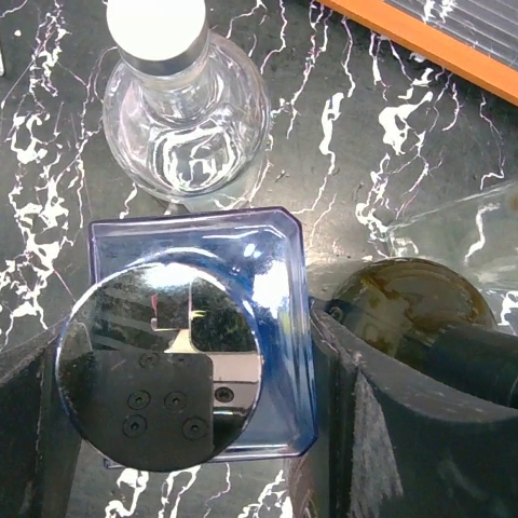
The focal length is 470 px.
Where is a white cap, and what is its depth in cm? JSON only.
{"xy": [155, 26], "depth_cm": 15.2}
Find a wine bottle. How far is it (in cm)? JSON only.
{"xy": [407, 304], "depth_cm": 17.5}
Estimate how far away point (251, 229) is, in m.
0.12
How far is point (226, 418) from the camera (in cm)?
9.5
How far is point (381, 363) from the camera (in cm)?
9.6
